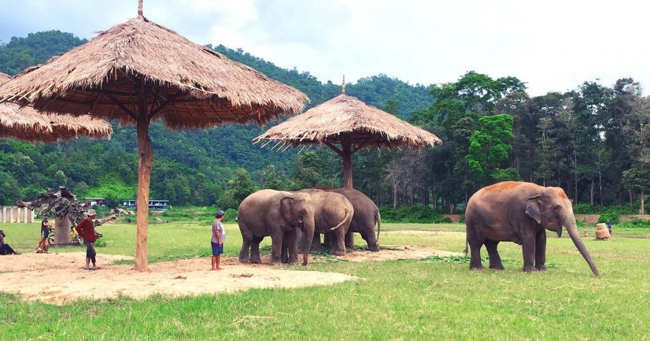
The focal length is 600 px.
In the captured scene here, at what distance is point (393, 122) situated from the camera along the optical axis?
19.9 meters

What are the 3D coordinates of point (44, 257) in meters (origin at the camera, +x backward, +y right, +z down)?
(-15.42, -7.19, 2.23)

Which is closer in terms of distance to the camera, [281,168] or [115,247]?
[115,247]

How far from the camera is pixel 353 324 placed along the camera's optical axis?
689cm

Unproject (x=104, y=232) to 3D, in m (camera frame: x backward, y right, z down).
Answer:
(-30.97, -11.34, 3.18)

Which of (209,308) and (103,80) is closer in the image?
(209,308)

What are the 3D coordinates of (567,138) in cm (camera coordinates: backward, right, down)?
(-5391, 2173, -287)

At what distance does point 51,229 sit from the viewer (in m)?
18.2

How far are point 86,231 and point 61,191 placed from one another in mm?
7603

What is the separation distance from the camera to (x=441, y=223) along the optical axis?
157 ft

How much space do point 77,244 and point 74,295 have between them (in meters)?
12.7

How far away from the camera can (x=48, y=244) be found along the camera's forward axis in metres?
19.0

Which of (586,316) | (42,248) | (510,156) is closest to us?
(586,316)

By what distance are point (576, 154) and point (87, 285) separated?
50010 millimetres

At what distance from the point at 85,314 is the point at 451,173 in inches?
2059

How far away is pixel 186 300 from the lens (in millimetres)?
8016

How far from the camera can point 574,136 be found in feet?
174

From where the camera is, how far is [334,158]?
63625 mm

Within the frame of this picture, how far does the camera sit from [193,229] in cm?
3528

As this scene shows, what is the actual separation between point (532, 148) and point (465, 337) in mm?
54225

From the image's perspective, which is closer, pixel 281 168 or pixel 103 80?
pixel 103 80

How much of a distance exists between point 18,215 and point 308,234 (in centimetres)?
3704

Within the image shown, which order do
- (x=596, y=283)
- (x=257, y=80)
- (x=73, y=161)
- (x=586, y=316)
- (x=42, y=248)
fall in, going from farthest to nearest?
(x=73, y=161) > (x=42, y=248) > (x=257, y=80) > (x=596, y=283) > (x=586, y=316)
